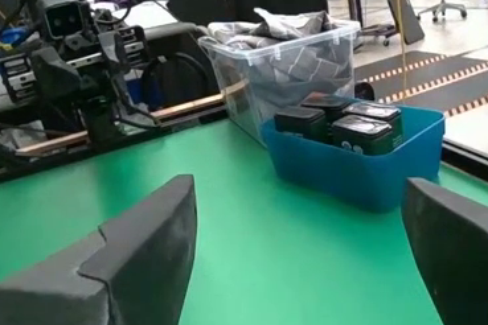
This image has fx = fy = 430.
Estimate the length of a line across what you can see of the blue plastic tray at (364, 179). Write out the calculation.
True size ≈ 19.0 cm
Edges: (276, 171), (441, 155)
Size in the image = √((441 - 276)² + (171 - 155)²) = 166 px
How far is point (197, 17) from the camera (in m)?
2.230
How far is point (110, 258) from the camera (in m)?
0.064
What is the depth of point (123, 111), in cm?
79.4
